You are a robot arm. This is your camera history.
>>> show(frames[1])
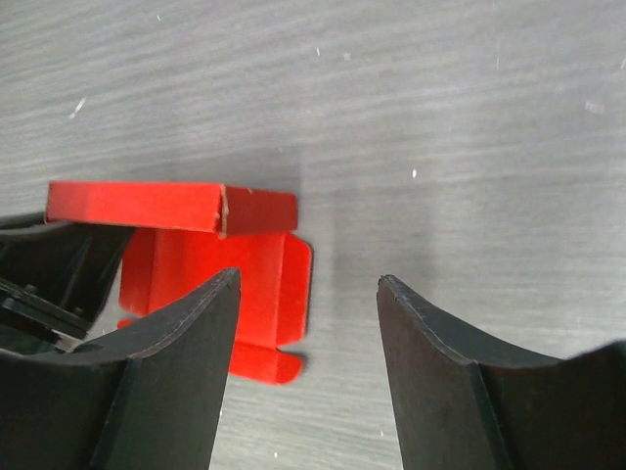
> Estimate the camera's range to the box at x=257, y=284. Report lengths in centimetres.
26.3 centimetres
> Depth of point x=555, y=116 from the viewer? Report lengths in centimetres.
20.2 centimetres
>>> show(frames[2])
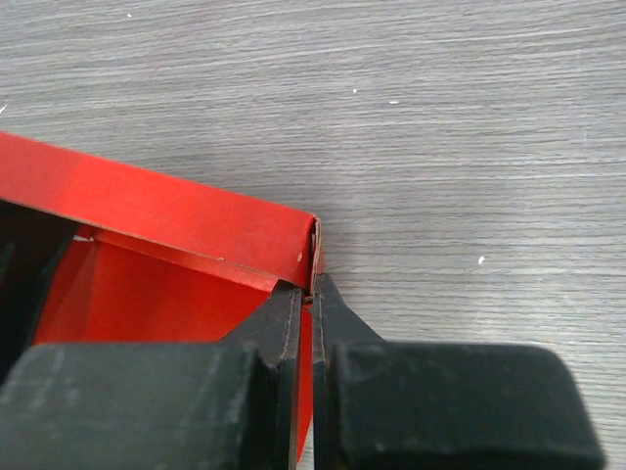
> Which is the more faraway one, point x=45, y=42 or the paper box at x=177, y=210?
point x=45, y=42
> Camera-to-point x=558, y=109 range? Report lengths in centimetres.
18.3 centimetres
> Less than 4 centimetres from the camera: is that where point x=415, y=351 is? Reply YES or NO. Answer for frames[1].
NO
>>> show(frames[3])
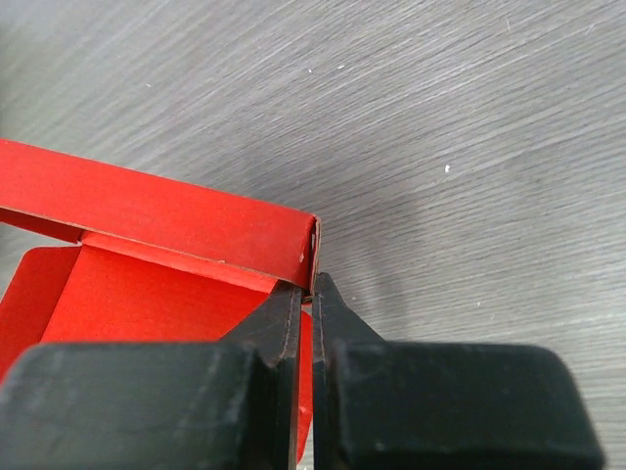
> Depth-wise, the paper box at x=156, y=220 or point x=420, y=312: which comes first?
the paper box at x=156, y=220
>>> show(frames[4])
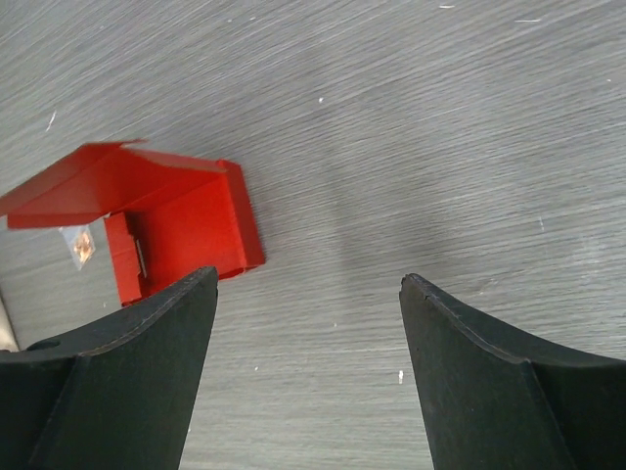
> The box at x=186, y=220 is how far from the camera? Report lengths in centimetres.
31.9 centimetres
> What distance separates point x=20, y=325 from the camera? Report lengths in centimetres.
42.4 centimetres
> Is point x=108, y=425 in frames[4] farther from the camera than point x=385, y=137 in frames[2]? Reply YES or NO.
NO
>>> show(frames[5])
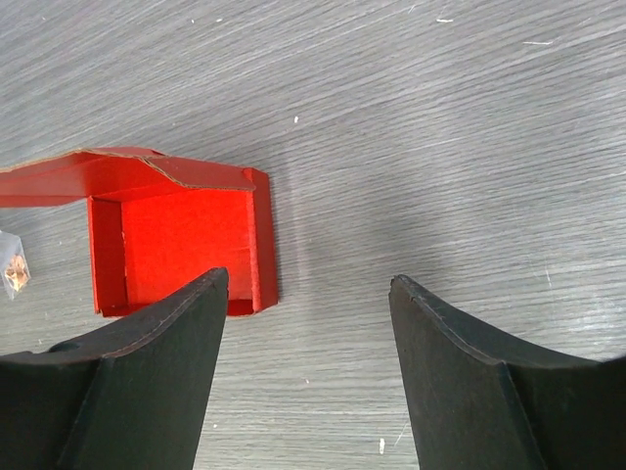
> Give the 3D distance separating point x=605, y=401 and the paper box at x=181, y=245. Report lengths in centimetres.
24.9 centimetres
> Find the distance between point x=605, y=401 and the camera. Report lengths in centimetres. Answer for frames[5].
4.5 centimetres
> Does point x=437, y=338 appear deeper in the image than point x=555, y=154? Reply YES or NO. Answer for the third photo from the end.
YES
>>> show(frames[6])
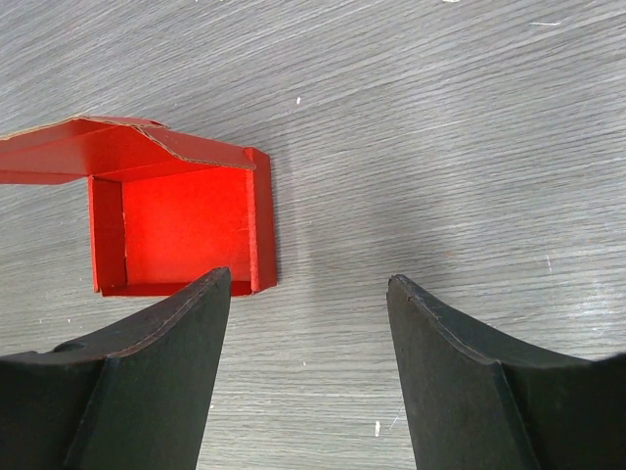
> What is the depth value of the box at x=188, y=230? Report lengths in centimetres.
25.8 centimetres
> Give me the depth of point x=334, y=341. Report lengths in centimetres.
22.1 centimetres
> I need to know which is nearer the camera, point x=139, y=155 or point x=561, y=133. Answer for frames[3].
point x=561, y=133
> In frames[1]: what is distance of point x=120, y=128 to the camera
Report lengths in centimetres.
32.3 centimetres
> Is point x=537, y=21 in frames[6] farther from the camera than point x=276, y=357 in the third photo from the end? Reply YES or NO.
NO
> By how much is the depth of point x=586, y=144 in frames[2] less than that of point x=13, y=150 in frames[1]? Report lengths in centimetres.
19.9 centimetres
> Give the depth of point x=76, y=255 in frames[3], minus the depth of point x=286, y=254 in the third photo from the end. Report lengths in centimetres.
-8.6 centimetres
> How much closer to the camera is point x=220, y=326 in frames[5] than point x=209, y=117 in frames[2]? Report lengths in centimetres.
7.7 centimetres
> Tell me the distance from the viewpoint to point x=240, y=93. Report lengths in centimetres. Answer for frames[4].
29.7 centimetres
